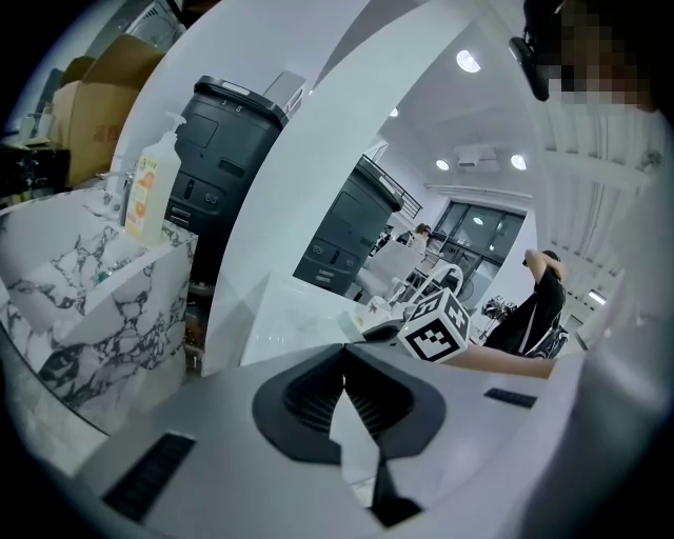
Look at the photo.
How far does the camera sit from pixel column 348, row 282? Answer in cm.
101.4 cm
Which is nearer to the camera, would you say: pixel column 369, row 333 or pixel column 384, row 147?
Pixel column 369, row 333
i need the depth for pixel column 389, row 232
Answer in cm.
651.6 cm
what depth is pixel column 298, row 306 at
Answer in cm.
41.0 cm
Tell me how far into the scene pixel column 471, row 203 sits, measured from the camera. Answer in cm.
500.6 cm
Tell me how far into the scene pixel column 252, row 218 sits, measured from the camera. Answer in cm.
38.6 cm
